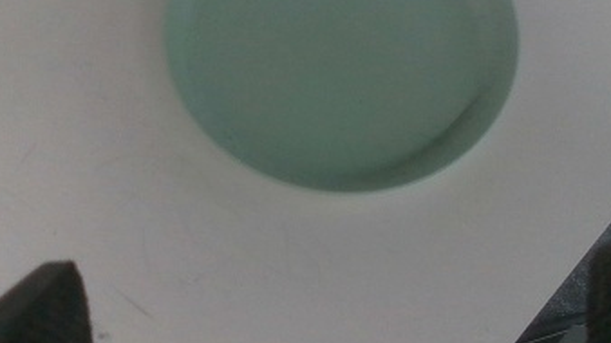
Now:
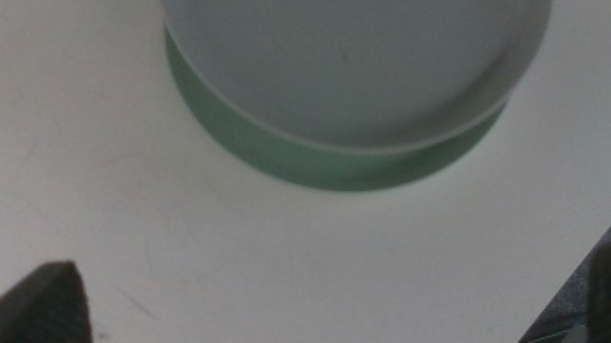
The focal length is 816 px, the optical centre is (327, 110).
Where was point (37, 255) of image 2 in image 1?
[35, 255]
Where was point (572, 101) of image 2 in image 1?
[547, 101]
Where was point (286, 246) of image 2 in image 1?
[270, 240]
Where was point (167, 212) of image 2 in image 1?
[156, 207]
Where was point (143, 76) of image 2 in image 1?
[134, 76]
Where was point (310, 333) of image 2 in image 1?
[292, 322]
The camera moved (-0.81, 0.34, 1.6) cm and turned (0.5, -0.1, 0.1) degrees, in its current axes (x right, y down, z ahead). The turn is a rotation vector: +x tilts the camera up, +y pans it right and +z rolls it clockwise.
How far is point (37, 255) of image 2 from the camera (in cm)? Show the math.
In image 1: (35, 255)
Lens distortion: small
Corrected for the turn = (35, 255) rotated by (-0.5, 0.1, -0.1) degrees = (36, 263)
Disparity in y = 263 - 255 = 8 px, too small to triangulate
Estimated depth ≈ 37.2 cm
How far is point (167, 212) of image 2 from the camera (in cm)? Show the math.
In image 1: (156, 207)
Lens distortion: small
Corrected for the turn = (156, 207) rotated by (-0.5, 0.1, -0.1) degrees = (157, 214)
Disparity in x = 157 - 167 = -10 px
Pixels from centre = 157 - 327 = -170 px
Depth = (focal length * move right - pixels from centre * move ahead) / disparity = (816 * (-0.81) - (-170) * 1.6) / (-10) = (-660.96 - (-272)) / (-10) = -388.96 / (-10) = 38.9 cm
